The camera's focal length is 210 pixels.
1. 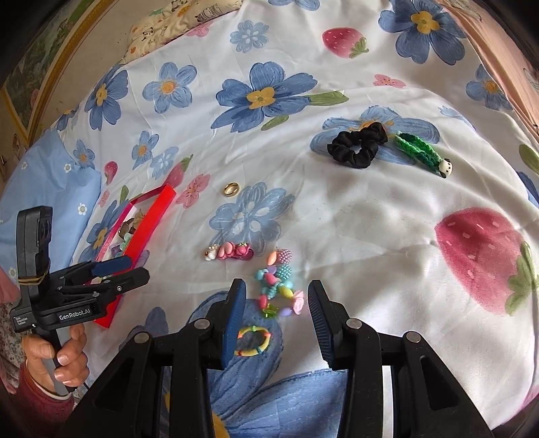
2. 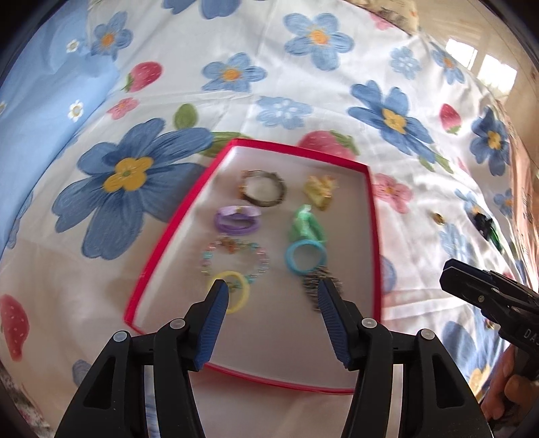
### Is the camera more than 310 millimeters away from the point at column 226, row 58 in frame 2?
yep

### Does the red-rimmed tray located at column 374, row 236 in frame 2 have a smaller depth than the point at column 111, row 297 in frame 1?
nope

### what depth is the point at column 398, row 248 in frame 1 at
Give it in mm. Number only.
138

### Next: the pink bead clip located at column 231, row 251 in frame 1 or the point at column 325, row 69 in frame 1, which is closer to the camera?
pink bead clip located at column 231, row 251 in frame 1

